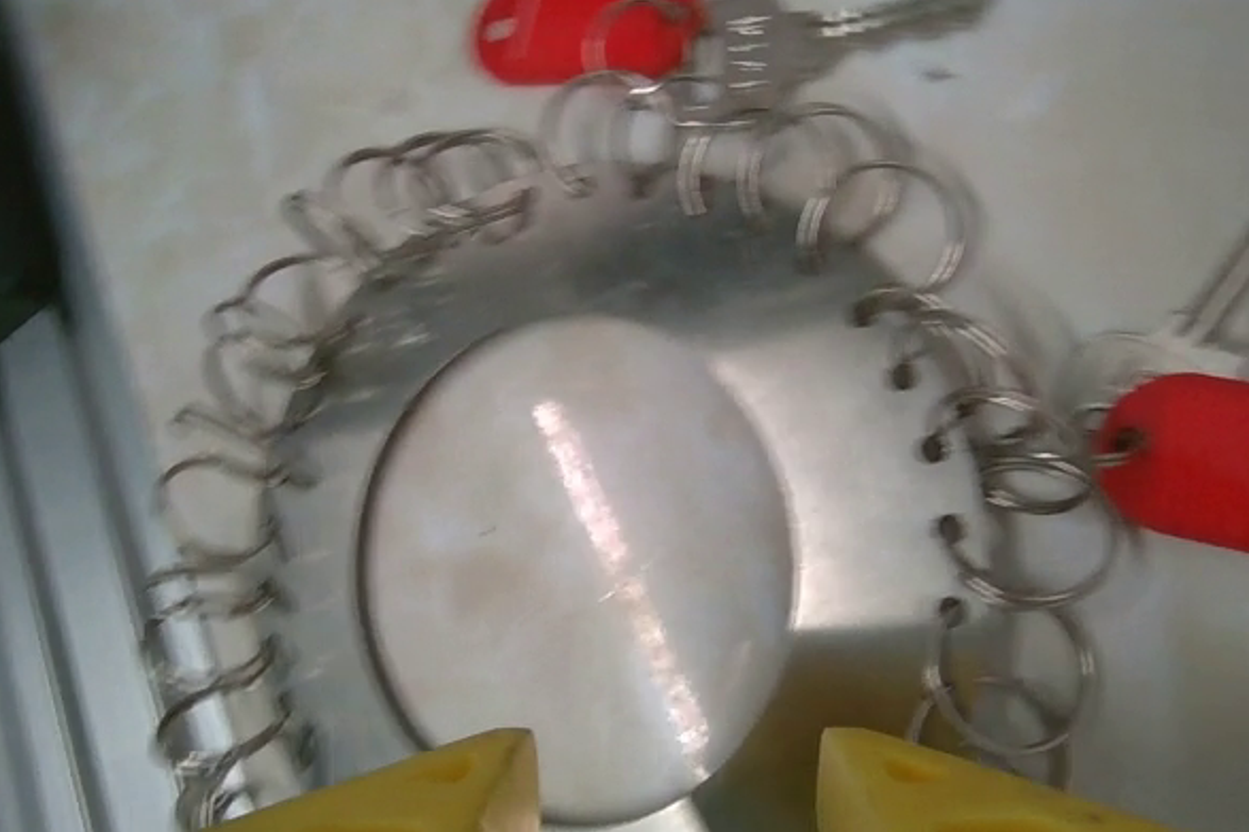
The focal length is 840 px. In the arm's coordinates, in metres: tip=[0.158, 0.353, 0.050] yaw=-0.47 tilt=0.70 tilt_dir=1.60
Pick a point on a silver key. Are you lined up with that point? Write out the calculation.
Silver key: at (775, 50)
Going straight down, the gripper lands at: (774, 717)
Error right in the picture: about 0.003 m
Error up in the picture: about 0.110 m
Picture right, in the arm's axes = (cos(yaw), sin(yaw)) = (cos(-0.47), sin(-0.47)) = (0.892, -0.453)
Picture up, in the arm's axes = (-sin(yaw), cos(yaw)) = (0.453, 0.892)
Move = error right * picture right + error up * picture up = 0.003 * (0.892, -0.453) + 0.110 * (0.453, 0.892) = (0.053, 0.097) m
Target = tip + move = (0.158, 0.353) + (0.053, 0.097) = (0.211, 0.450) m
Length of the move = sqrt(0.053^2 + 0.097^2) = 0.111 m
Lined up (within 0.02 m)? 0.111 >= 0.02, so no
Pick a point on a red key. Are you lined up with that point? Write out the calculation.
Red key: at (554, 24)
Going straight down, the gripper lands at: (774, 717)
Error right in the picture: about -0.036 m
Error up in the picture: about 0.122 m
Picture right, in the arm's axes = (cos(yaw), sin(yaw)) = (cos(-0.47), sin(-0.47)) = (0.892, -0.453)
Picture up, in the arm's axes = (-sin(yaw), cos(yaw)) = (0.453, 0.892)
Move = error right * picture right + error up * picture up = -0.036 * (0.892, -0.453) + 0.122 * (0.453, 0.892) = (0.023, 0.125) m
Target = tip + move = (0.158, 0.353) + (0.023, 0.125) = (0.181, 0.478) m
Length of the move = sqrt(0.023^2 + 0.125^2) = 0.127 m
Lined up (within 0.02 m)? 0.127 >= 0.02, so no
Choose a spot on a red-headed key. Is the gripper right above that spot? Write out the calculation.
Red-headed key: at (1239, 464)
Going straight down, the gripper lands at: (774, 717)
Error right in the picture: about 0.064 m
Error up in the picture: about 0.036 m
Picture right, in the arm's axes = (cos(yaw), sin(yaw)) = (cos(-0.47), sin(-0.47)) = (0.892, -0.453)
Picture up, in the arm's axes = (-sin(yaw), cos(yaw)) = (0.453, 0.892)
Move = error right * picture right + error up * picture up = 0.064 * (0.892, -0.453) + 0.036 * (0.453, 0.892) = (0.073, 0.003) m
Target = tip + move = (0.158, 0.353) + (0.073, 0.003) = (0.231, 0.356) m
Length of the move = sqrt(0.073^2 + 0.003^2) = 0.073 m
Lined up (within 0.02 m)? 0.073 >= 0.02, so no
